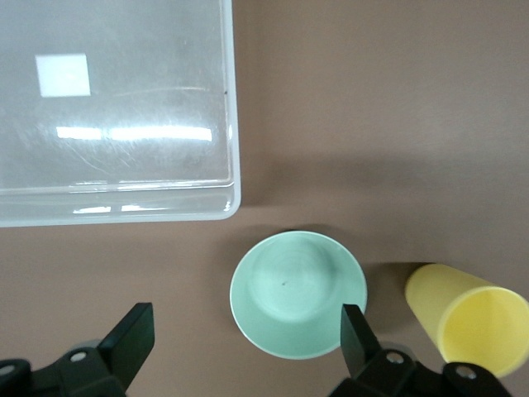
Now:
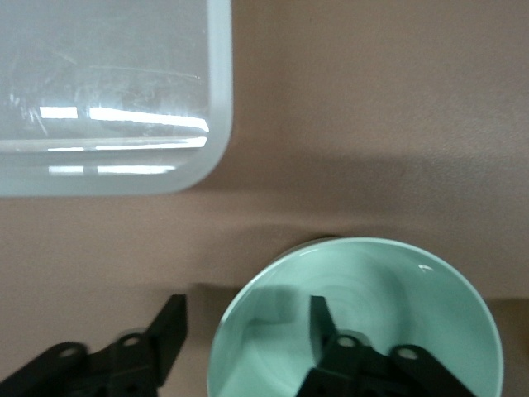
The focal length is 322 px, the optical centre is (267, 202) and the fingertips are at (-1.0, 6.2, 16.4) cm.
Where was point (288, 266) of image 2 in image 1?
[265, 246]
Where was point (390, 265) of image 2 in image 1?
[320, 243]
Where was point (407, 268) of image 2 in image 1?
[329, 245]
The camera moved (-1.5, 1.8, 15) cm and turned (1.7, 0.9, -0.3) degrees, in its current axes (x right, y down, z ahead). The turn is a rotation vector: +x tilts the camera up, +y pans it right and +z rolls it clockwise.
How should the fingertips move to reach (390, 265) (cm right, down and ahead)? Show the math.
Same point in image 1: (320, 243)
Lens distortion: small
Without the rotation = (320, 243) rotated by (-1.7, -0.9, 0.3) degrees = (315, 253)
Disparity in x = 315 - 390 = -75 px
Pixels from centre = 315 - 267 = 48 px
Depth = (focal length · move right - pixels from centre · move ahead) / disparity = (322 · (-1.5) - 48 · 15) / (-75) = (-483 - 720) / (-75) = -1203 / (-75) = 16.0 cm
Right of the camera = (x - centre x) · depth / focal length = (390 - 267) · 16.0 / 322 = 6.1 cm
Down from the camera = (y - centre y) · depth / focal length = (265 - 202) · 16.0 / 322 = 3.1 cm
From the fingertips = (right, down, depth) - fingertips = (6.1, 3.1, 16.0) - (-1.0, 6.2, 16.4) = (7.1, -3.1, -0.4) cm
Would the fingertips close on that exact spot? no
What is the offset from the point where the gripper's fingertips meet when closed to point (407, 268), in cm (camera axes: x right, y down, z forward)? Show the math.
Same point in image 1: (329, 245)
Lens distortion: small
Without the rotation = (329, 245) rotated by (-1.7, -0.9, 0.3) degrees = (324, 255)
Disparity in x = 324 - 407 = -83 px
Pixels from centre = 324 - 267 = 57 px
Depth = (focal length · move right - pixels from centre · move ahead) / disparity = (322 · (-1.5) - 57 · 15) / (-83) = (-483 - 855) / (-83) = -1338 / (-83) = 16.1 cm
Right of the camera = (x - centre x) · depth / focal length = (407 - 267) · 16.1 / 322 = 7.0 cm
Down from the camera = (y - centre y) · depth / focal length = (268 - 202) · 16.1 / 322 = 3.3 cm
From the fingertips = (right, down, depth) - fingertips = (7.0, 3.3, 16.1) - (-1.0, 6.2, 16.4) = (8.0, -2.9, -0.3) cm
Would the fingertips close on that exact spot? no
